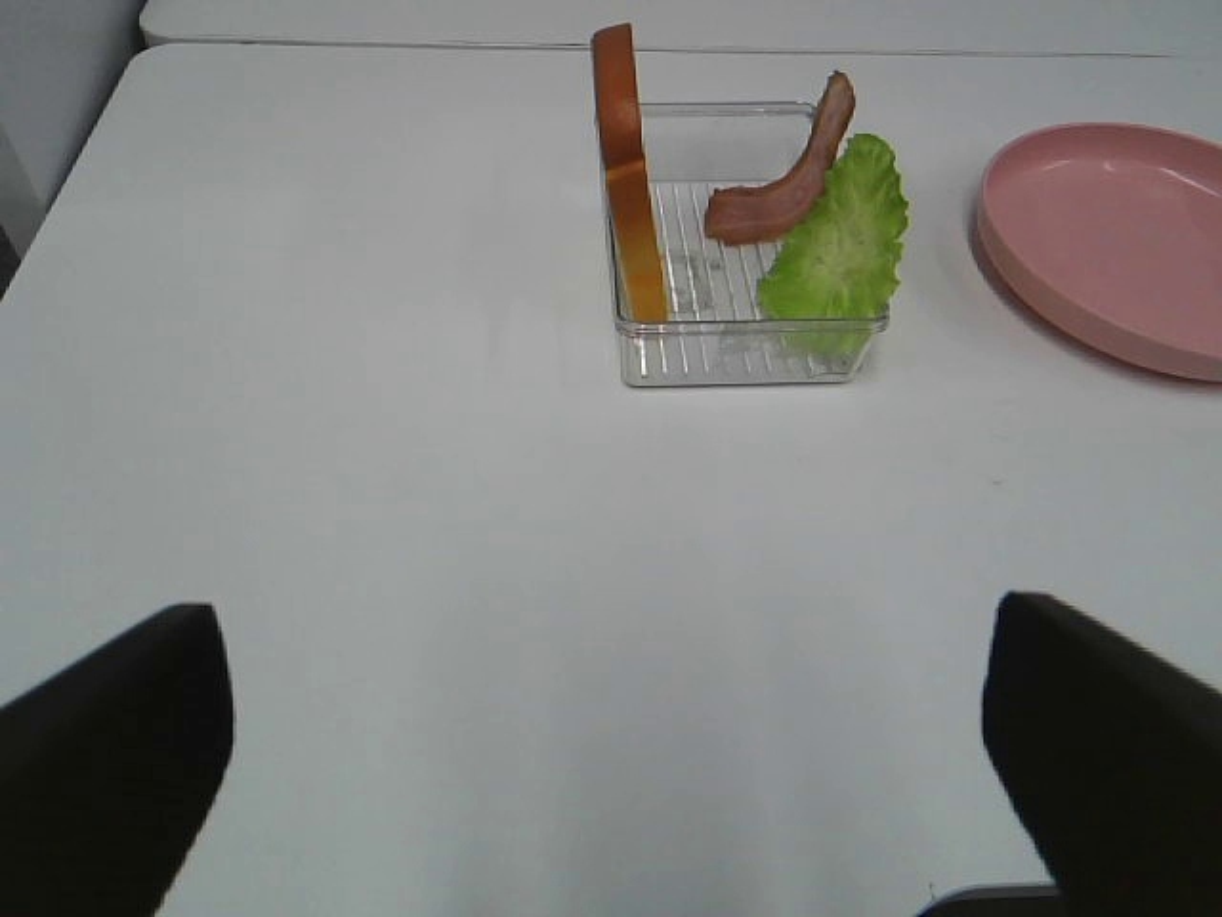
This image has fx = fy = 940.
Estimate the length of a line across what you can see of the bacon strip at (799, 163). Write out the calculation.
True size ≈ 10.1 cm
Edges: (722, 240), (855, 108)
Size in the image = √((855 − 722)² + (240 − 108)²) = 187 px
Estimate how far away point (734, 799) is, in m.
0.35
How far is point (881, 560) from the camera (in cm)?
42.0
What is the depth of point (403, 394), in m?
0.47
